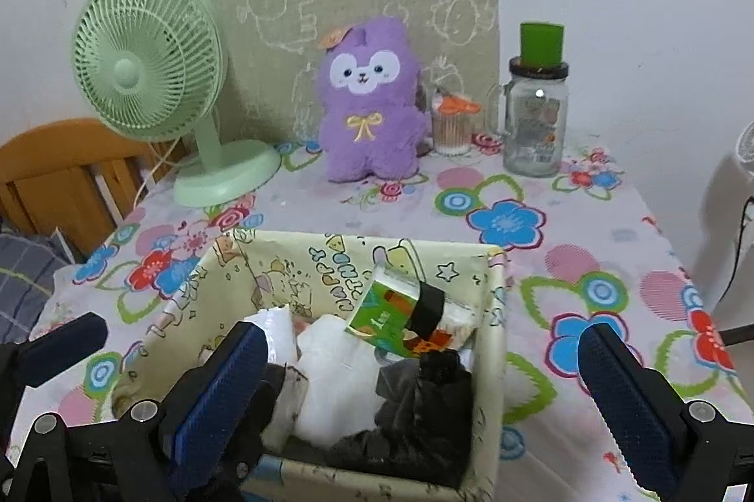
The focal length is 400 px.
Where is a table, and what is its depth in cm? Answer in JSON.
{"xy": [587, 452], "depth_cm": 20.4}
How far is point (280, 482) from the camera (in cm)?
12.8
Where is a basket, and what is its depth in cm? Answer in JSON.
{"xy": [484, 426], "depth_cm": 14.2}
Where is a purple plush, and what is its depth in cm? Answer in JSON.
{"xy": [368, 103], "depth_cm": 45.8}
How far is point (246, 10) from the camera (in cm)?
49.3
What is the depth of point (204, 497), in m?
0.066
